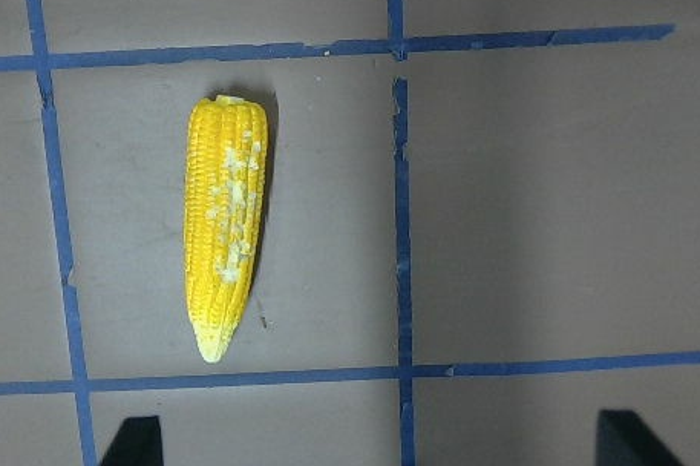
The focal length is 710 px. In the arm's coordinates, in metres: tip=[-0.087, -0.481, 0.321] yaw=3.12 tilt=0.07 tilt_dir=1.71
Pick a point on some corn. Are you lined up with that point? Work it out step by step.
Corn: at (227, 127)
Where the gripper would land: (333, 168)
Error right in the picture ≈ -0.067 m
Error up in the picture ≈ 0.036 m
Picture right, in the arm's axes = (cos(yaw), sin(yaw)) = (cos(3.12), sin(3.12)) = (-1.000, 0.022)
Picture up, in the arm's axes = (-sin(yaw), cos(yaw)) = (-0.022, -1.000)
Move = error right × picture right + error up × picture up = -0.067 × (-1.000, 0.022) + 0.036 × (-0.022, -1.000) = (0.066, -0.037) m
New position = tip + move = (-0.087, -0.481) + (0.066, -0.037) = (-0.021, -0.518) m
Length of the move = √(0.066² + (-0.037)²) = 0.076 m
Lined up (within 0.02 m)? 0.076 ≥ 0.02, so no
